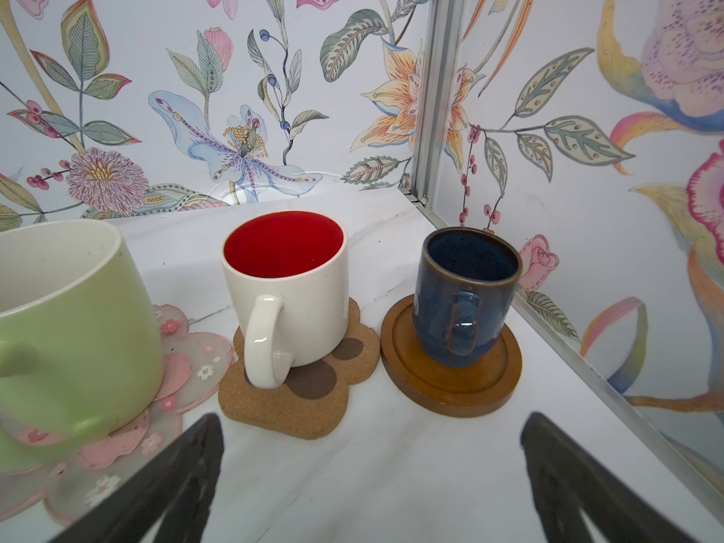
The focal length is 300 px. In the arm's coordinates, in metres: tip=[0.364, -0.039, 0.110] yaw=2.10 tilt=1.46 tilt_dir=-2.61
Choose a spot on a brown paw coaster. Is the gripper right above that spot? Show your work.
Brown paw coaster: pixel (289, 399)
Spot straight below the gripper: below the image
Error right in the image ≈ -0.049 m
Error up in the image ≈ 0.071 m
Image right, in the arm's axes = (cos(yaw), sin(yaw)) = (cos(2.10), sin(2.10)) = (-0.505, 0.863)
Image up, in the arm's axes = (-sin(yaw), cos(yaw)) = (-0.863, -0.505)
Move = error right × image right + error up × image up = -0.049 × (-0.505, 0.863) + 0.071 × (-0.863, -0.505) = (-0.037, -0.078) m
New position = tip + move = (0.364, -0.039) + (-0.037, -0.078) = (0.327, -0.117) m
Distance to move = √((-0.037)² + (-0.078)²) = 0.086 m
Lined up (within 0.02 m)? 0.086 ≥ 0.02, so no
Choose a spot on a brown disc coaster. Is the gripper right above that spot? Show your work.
Brown disc coaster: pixel (449, 385)
Spot straight below the gripper: below the image
Error right in the image ≈ 0.060 m
Error up in the image ≈ 0.079 m
Image right, in the arm's axes = (cos(yaw), sin(yaw)) = (cos(2.10), sin(2.10)) = (-0.505, 0.863)
Image up, in the arm's axes = (-sin(yaw), cos(yaw)) = (-0.863, -0.505)
Move = error right × image right + error up × image up = 0.060 × (-0.505, 0.863) + 0.079 × (-0.863, -0.505) = (-0.098, 0.012) m
New position = tip + move = (0.364, -0.039) + (-0.098, 0.012) = (0.266, -0.027) m
Distance to move = √((-0.098)² + 0.012²) = 0.099 m
Lined up (within 0.02 m)? 0.099 ≥ 0.02, so no
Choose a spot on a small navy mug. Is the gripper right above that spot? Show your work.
Small navy mug: pixel (464, 301)
Spot straight below the gripper: below the image
Error right in the image ≈ 0.057 m
Error up in the image ≈ 0.081 m
Image right, in the arm's axes = (cos(yaw), sin(yaw)) = (cos(2.10), sin(2.10)) = (-0.505, 0.863)
Image up, in the arm's axes = (-sin(yaw), cos(yaw)) = (-0.863, -0.505)
Move = error right × image right + error up × image up = 0.057 × (-0.505, 0.863) + 0.081 × (-0.863, -0.505) = (-0.099, 0.008) m
New position = tip + move = (0.364, -0.039) + (-0.099, 0.008) = (0.265, -0.031) m
Distance to move = √((-0.099)² + 0.008²) = 0.099 m
Lined up (within 0.02 m)? 0.099 ≥ 0.02, so no
